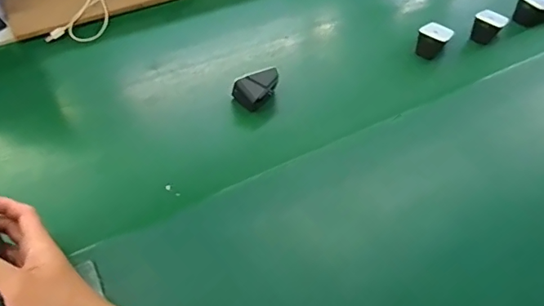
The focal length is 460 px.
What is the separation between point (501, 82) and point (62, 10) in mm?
721

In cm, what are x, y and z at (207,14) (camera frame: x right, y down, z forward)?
(-11.5, -24.7, 78.5)

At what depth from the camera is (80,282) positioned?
41.2cm

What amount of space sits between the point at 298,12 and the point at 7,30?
502mm

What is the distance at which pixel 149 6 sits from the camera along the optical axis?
0.777 meters

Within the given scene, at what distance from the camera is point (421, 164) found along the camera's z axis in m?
0.682

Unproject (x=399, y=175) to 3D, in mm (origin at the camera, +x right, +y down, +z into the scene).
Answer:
(182, 30, 680)

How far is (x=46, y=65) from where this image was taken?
2.218 ft

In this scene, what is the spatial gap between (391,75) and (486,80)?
145mm

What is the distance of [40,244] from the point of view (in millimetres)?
417

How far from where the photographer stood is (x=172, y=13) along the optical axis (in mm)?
777

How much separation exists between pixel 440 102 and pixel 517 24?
0.264 m

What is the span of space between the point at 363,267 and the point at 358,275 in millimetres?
14

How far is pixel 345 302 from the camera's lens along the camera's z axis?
2.204ft

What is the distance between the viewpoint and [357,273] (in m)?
0.678

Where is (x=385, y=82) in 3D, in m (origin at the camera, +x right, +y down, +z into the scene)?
(0.180, -0.115, 0.744)

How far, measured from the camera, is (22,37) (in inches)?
27.54
